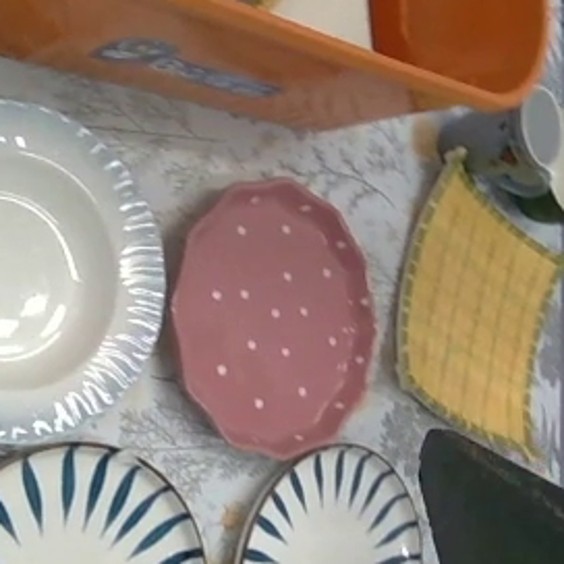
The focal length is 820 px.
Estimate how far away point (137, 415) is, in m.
0.519
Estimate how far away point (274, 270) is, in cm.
58.4
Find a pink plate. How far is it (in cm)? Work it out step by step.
Position in the image: (272, 299)
Endpoints: (250, 183), (296, 455)
Apparent span = sqrt((296 - 250)^2 + (455 - 183)^2) = 276 px
True span ≈ 19.3 cm
Distance = focal length * true span / apparent span = 820 * 19.3 / 276 = 57.3 cm
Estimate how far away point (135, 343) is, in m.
0.478
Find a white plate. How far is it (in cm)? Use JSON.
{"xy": [5, 258], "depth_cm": 45.1}
